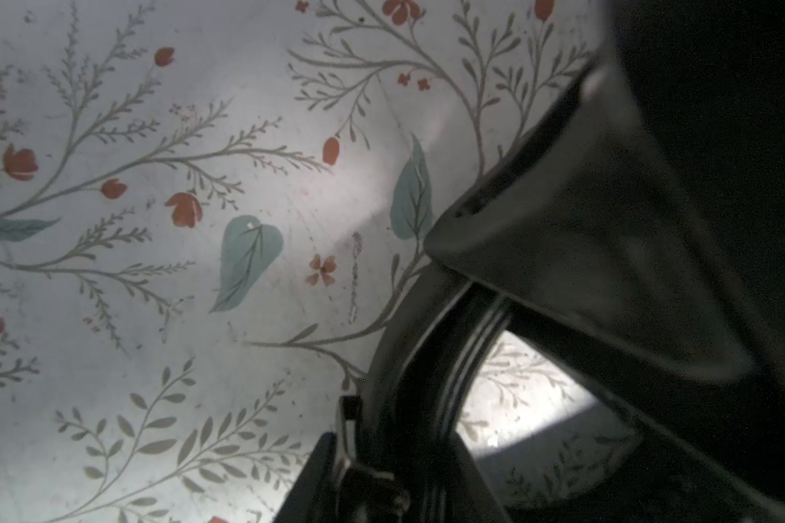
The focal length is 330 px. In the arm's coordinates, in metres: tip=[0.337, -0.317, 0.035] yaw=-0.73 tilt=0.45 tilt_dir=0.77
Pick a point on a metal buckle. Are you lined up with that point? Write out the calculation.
Metal buckle: pixel (359, 476)
Where the gripper would land: (387, 448)
Gap right in the image ~ -0.007 m
Gap up in the image ~ 0.003 m
Image right, in the arm's axes = (cos(yaw), sin(yaw)) = (cos(-0.73), sin(-0.73)) = (0.745, -0.667)
Image up, in the arm's axes = (-sin(yaw), cos(yaw)) = (0.667, 0.745)
Move = gap right * image right + gap up * image up = -0.007 * (0.745, -0.667) + 0.003 * (0.667, 0.745) = (-0.003, 0.007) m
Goal = tip + move = (0.337, -0.317) + (-0.003, 0.007) = (0.334, -0.310) m
Length of the move = sqrt((-0.003)**2 + 0.007**2) = 0.008 m
Lined up (within 0.02 m)? 0.008 < 0.02, so yes
